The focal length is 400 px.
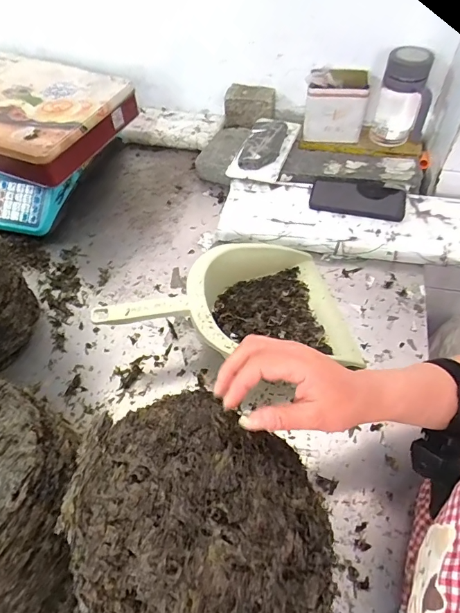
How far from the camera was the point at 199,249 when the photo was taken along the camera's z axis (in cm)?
73.5

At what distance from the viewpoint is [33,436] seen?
337mm

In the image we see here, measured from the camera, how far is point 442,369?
0.387 meters

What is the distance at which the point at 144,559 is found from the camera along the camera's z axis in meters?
0.266

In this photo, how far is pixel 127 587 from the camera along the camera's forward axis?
0.835 feet

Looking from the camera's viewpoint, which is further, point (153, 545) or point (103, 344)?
point (103, 344)

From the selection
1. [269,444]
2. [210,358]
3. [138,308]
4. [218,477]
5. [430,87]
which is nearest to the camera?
[218,477]

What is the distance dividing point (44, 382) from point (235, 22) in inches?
29.69

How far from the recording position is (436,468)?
391 millimetres

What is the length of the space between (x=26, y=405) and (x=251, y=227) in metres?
0.488

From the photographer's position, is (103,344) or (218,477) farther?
(103,344)

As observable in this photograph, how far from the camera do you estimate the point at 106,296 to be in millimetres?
673

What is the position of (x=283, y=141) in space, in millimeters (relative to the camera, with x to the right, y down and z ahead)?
(114, -351, 848)

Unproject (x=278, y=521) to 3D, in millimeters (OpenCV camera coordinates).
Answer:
(39, 171, 317)

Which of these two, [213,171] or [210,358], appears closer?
[210,358]

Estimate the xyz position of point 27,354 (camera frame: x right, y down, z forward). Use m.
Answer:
(-0.314, 0.075, 0.617)

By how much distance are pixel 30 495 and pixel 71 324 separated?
1.168ft

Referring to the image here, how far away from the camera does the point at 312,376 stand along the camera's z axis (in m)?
0.321

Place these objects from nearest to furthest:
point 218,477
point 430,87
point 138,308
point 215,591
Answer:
point 215,591, point 218,477, point 138,308, point 430,87

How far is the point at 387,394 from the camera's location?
14.41 inches

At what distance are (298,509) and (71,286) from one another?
0.528 metres

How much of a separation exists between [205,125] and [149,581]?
93.6 cm

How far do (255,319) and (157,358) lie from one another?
0.157 m
